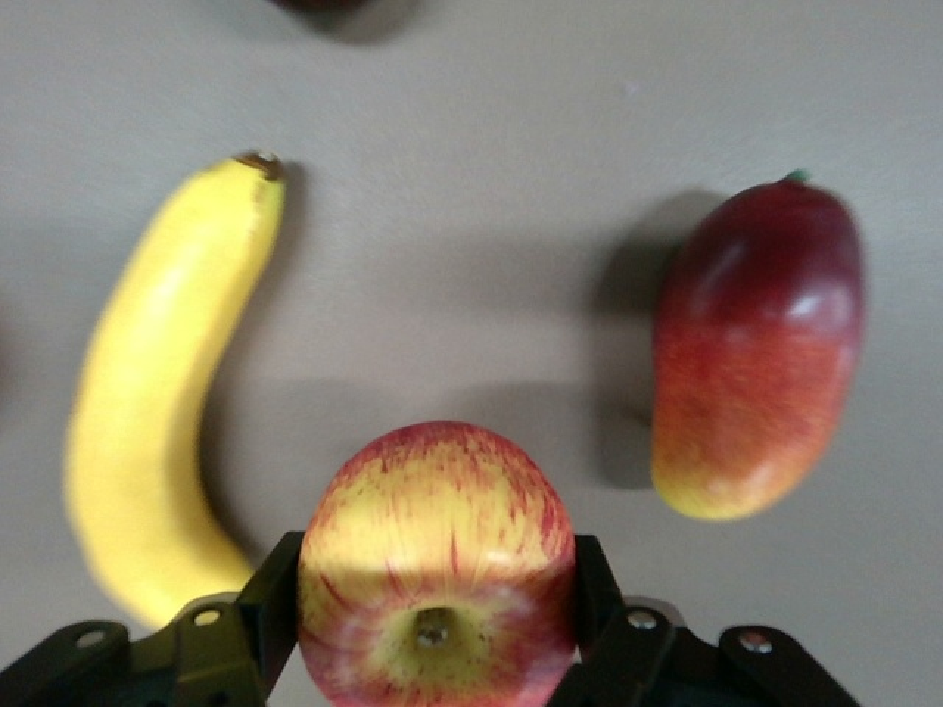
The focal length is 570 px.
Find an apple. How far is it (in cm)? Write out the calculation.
Location: (436, 563)
Edges: (299, 564), (573, 564)
Size in pixels = 573 − 299 = 274 px
Physical size ≈ 6.3 cm
Depth = focal length × physical size ÷ size in pixels = 570 × 6.3 ÷ 274 = 13.1 cm
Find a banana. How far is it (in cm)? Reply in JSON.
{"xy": [155, 545], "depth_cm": 20.5}
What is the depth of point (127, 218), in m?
0.21
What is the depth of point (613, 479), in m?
0.24
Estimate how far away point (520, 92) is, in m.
0.21
